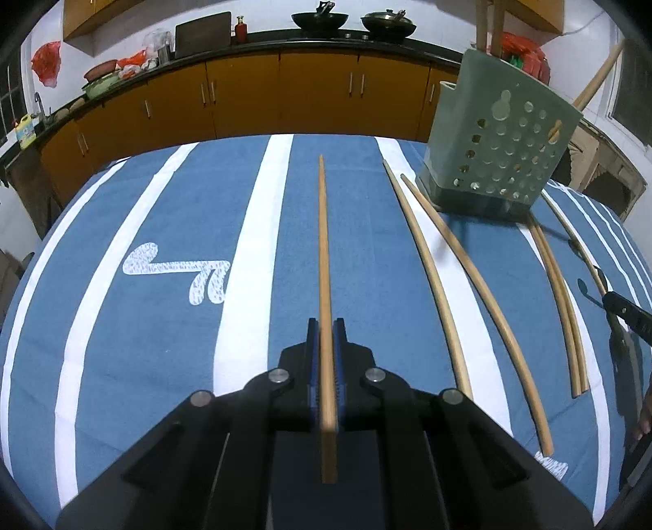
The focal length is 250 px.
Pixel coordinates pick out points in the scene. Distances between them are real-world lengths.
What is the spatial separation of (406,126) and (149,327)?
1462 mm

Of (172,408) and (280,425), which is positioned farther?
(172,408)

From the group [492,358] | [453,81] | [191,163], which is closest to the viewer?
[492,358]

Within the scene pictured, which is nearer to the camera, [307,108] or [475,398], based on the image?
[475,398]

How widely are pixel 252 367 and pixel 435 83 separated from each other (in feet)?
4.81

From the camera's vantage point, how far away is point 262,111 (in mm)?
1111

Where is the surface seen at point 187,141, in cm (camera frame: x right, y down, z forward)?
(-81.1, -72.1, 117.6)

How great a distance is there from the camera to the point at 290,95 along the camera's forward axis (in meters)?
1.05

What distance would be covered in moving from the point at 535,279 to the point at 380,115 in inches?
50.94

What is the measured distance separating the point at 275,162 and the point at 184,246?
130 mm

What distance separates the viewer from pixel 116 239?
168mm

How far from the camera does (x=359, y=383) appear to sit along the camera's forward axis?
75 millimetres

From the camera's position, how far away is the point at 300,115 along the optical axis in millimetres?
1149

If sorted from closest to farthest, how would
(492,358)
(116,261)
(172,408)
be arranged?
(172,408), (492,358), (116,261)

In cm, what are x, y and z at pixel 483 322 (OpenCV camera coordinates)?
(10.2, 3.7, 13.6)

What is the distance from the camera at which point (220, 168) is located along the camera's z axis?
0.774ft

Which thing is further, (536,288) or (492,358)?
(536,288)

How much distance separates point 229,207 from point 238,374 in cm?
13.6

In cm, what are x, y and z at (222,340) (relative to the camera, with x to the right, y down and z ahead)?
(-5.6, 4.1, 12.4)

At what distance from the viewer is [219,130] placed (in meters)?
1.16

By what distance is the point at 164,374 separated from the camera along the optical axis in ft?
0.35

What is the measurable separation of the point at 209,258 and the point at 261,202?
0.07 metres

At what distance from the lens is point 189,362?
0.371 feet
